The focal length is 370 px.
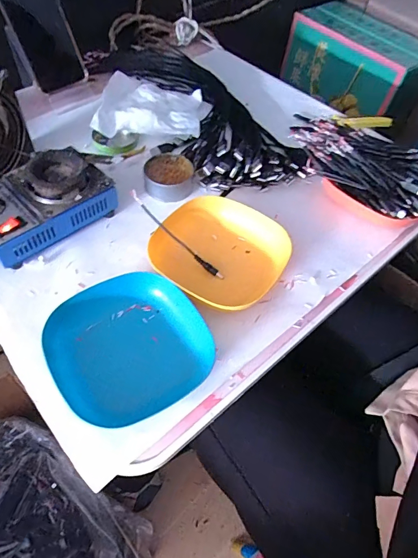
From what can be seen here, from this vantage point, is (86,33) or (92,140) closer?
(92,140)

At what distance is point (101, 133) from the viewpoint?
0.53 meters

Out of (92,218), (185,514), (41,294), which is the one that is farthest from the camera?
(185,514)

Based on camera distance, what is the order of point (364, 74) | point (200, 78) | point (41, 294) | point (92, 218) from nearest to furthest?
point (41, 294), point (92, 218), point (200, 78), point (364, 74)

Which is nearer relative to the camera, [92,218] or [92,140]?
[92,218]

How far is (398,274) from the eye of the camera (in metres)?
0.66

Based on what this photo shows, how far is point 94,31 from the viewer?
2.154ft

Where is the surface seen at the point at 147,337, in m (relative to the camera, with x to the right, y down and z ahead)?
(-0.062, 0.059, 0.367)

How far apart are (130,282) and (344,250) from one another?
260 mm

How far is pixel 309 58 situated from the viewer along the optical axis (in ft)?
3.25

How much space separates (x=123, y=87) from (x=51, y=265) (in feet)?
1.04

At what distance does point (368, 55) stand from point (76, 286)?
84.3 cm

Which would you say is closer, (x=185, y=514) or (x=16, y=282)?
(x=16, y=282)

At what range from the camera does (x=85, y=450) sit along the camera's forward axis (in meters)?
0.30

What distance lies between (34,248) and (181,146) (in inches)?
10.18

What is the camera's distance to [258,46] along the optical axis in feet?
2.97

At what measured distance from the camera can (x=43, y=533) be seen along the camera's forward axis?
540mm

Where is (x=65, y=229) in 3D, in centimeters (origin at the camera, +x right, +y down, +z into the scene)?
(-16.5, -5.6, 42.4)

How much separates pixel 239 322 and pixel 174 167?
236 millimetres

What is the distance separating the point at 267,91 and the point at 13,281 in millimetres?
507

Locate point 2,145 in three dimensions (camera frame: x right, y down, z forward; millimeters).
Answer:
(-258, -166, 463)

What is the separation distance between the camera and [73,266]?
41.1 cm

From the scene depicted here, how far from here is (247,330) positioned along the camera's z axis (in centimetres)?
38.2
